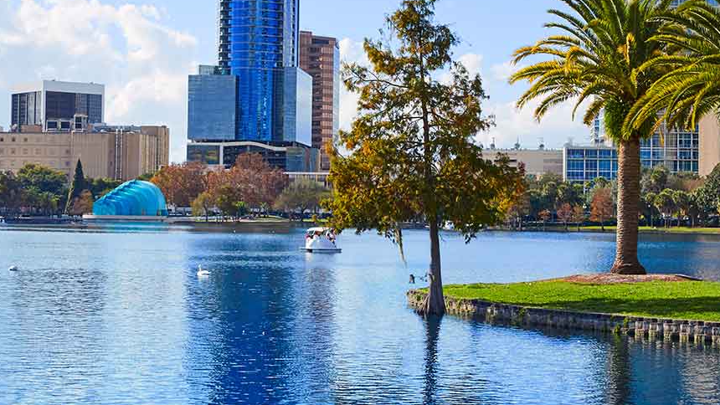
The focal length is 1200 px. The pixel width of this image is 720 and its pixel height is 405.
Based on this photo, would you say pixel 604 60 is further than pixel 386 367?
Yes

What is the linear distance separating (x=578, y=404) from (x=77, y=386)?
14.8m

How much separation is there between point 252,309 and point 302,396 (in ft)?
94.6

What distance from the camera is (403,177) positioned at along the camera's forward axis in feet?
189

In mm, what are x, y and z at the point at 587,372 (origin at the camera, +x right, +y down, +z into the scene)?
(7319, 5477, 39060)

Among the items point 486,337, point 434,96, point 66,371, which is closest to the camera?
point 66,371

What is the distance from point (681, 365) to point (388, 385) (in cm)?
1059

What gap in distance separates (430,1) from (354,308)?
1697 centimetres

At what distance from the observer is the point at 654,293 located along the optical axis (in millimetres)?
57598

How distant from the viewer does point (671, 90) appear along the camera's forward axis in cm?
5491

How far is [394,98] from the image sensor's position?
58133 millimetres

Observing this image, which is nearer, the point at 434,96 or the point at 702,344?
the point at 702,344

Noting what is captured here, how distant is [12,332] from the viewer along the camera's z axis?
50559 mm

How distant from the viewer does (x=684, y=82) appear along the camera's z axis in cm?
5406

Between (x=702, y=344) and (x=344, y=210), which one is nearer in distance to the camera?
(x=702, y=344)

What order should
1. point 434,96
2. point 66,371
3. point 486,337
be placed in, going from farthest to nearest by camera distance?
point 434,96, point 486,337, point 66,371

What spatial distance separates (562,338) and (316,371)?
1260 cm

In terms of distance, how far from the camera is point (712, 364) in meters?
41.1

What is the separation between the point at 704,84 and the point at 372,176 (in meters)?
15.9

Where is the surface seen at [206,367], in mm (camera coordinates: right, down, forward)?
(-5169, 5550, 40568)

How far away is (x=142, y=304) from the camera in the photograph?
214 feet

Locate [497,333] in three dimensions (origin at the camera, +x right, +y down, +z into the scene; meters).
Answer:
(5.75, 5.46, 50.51)

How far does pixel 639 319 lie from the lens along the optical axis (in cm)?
4926
